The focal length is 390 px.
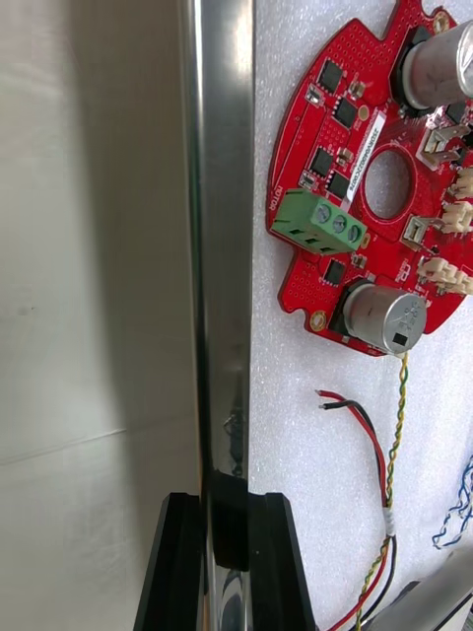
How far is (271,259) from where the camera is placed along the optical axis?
13.2 centimetres

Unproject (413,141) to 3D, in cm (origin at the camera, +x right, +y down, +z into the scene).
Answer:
(6.7, -6.3, 14.0)

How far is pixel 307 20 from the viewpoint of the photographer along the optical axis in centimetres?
11.1

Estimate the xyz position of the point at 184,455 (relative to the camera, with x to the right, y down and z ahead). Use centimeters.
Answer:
(-1.5, 4.9, 13.6)

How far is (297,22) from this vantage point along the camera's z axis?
110 mm

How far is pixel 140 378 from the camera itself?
0.117m

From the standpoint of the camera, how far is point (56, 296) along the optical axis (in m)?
0.097

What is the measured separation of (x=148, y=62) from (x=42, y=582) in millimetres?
156

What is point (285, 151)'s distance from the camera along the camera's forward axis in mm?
120

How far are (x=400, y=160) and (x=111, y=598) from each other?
0.195 metres

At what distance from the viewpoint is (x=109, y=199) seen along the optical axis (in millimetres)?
95

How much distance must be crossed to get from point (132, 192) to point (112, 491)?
94 mm

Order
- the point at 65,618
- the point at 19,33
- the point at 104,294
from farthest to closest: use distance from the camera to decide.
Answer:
1. the point at 65,618
2. the point at 104,294
3. the point at 19,33

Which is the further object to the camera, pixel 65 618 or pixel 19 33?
pixel 65 618

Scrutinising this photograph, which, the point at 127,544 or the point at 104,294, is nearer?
the point at 104,294

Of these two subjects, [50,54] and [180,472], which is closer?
[50,54]

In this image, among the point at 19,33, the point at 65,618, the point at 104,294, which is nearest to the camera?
the point at 19,33

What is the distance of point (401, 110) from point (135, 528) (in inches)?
6.84

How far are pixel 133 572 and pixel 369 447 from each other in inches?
4.99

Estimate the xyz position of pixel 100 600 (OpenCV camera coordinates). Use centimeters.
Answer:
(-4.7, 10.4, 14.0)

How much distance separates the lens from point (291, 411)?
163 millimetres

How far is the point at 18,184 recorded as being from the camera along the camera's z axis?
0.085m

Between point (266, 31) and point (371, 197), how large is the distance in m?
0.067
